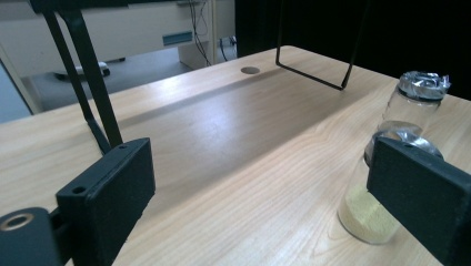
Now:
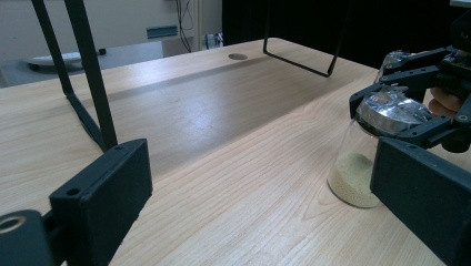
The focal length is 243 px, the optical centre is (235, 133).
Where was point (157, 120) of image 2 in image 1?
[171, 146]
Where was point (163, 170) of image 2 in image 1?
[177, 201]
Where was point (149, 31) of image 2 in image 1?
[165, 38]
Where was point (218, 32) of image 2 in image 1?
[232, 36]
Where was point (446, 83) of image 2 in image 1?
moved
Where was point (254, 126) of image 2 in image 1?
[266, 151]
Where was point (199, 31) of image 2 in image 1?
[213, 35]
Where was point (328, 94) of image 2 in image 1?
[341, 111]
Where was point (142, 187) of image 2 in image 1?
on the gripper
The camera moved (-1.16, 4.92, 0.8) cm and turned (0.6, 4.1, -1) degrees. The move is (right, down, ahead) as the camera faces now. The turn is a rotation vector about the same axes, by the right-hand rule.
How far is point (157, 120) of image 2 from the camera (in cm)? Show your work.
Same point in image 1: (171, 146)
Lens distortion: small
With the camera's turn undone = (171, 146) rotated by (-0.6, -4.1, 1) degrees = (152, 148)
Disparity in y = 148 - 120 = 28 px
Pixels from centre = 148 - 133 = 15 px
Depth = (focal length * move down - pixels from centre * move ahead) / disparity = (243 * 4.92 - 15 * 0.8) / 28 = (1195.56 - 12) / 28 = 1183.56 / 28 = 42.3 cm
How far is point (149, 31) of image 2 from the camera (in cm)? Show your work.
Same point in image 1: (165, 38)
Lens distortion: small
With the camera's turn undone = (165, 38) rotated by (-0.6, -4.1, 1) degrees = (148, 37)
Disparity in y = 37 - 31 = 6 px, too small to triangulate
Depth by eye: about 163.7 cm
